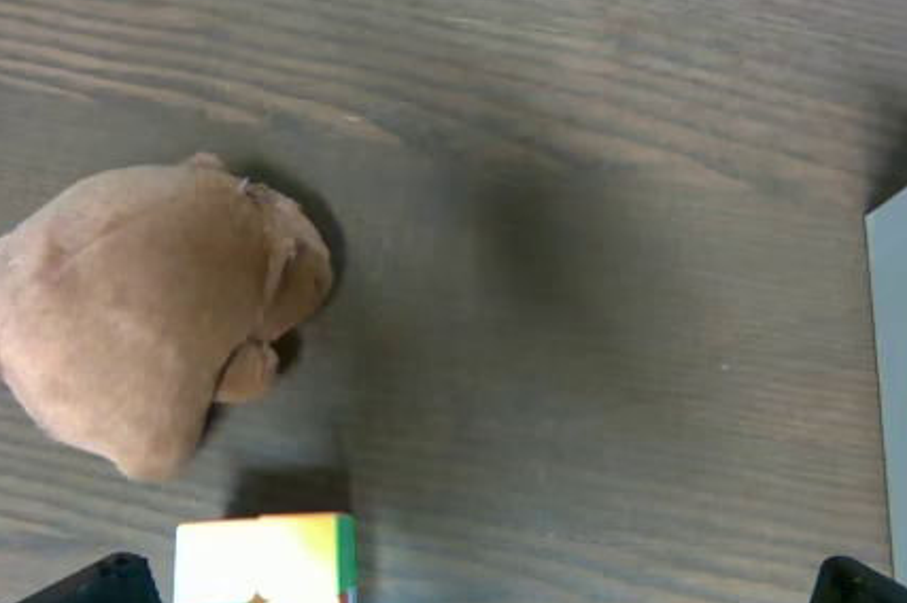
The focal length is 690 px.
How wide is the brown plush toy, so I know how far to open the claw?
The width across the brown plush toy works out to 99 mm.

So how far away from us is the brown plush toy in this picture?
The distance between the lens and the brown plush toy is 195 mm.

